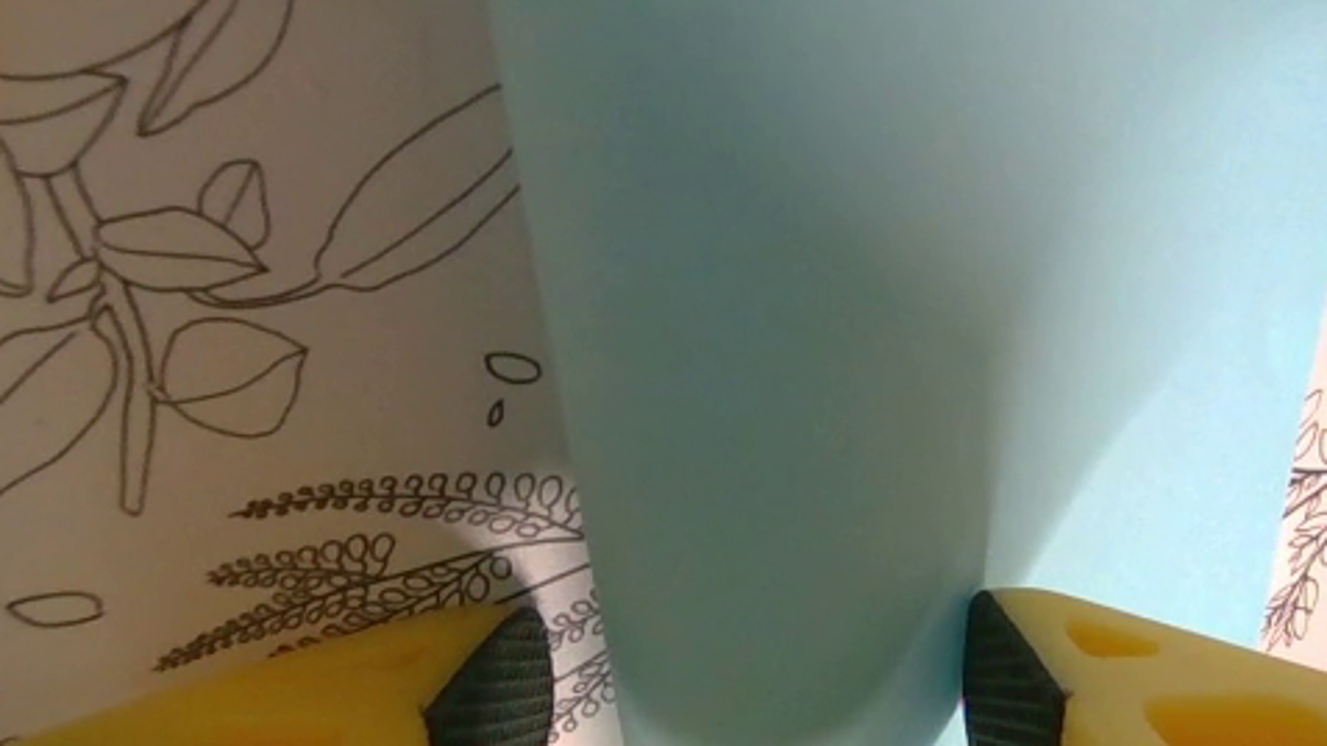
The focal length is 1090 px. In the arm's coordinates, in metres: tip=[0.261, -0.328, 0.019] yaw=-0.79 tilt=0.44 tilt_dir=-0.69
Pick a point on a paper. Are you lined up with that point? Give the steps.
Paper: pixel (193, 393)
Going straight down, the gripper lands at: (730, 616)
Offset right in the image ≈ -0.038 m
Offset up in the image ≈ 0.032 m
Image right, in the arm's axes = (cos(yaw), sin(yaw)) = (cos(-0.79), sin(-0.79)) = (0.704, -0.710)
Image up, in the arm's axes = (-sin(yaw), cos(yaw)) = (0.710, 0.704)
Move = offset right × image right + offset up × image up = -0.038 × (0.704, -0.710) + 0.032 × (0.710, 0.704) = (-0.004, 0.050) m
Target = tip + move = (0.261, -0.328) + (-0.004, 0.050) = (0.257, -0.278) m
Distance to move = √((-0.004)² + 0.050²) = 0.050 m
Lined up (within 0.02 m)? 0.050 ≥ 0.02, so no
